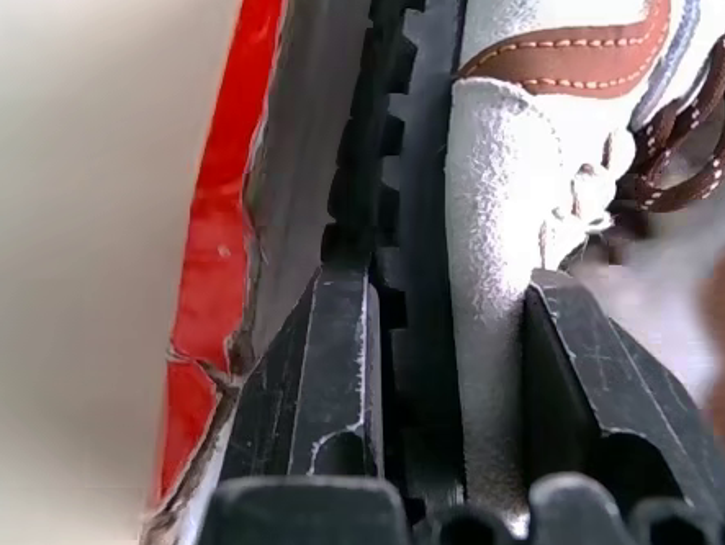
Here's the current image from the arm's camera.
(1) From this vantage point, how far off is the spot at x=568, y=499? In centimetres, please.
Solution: 5.1 cm
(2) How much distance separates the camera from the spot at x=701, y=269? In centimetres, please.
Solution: 11.4 cm
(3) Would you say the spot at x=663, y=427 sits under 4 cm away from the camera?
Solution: no
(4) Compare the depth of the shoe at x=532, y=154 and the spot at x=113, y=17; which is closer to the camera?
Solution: the shoe at x=532, y=154
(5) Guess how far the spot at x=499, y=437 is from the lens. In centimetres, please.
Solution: 8.5 cm
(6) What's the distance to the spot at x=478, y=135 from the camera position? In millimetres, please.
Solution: 88 mm
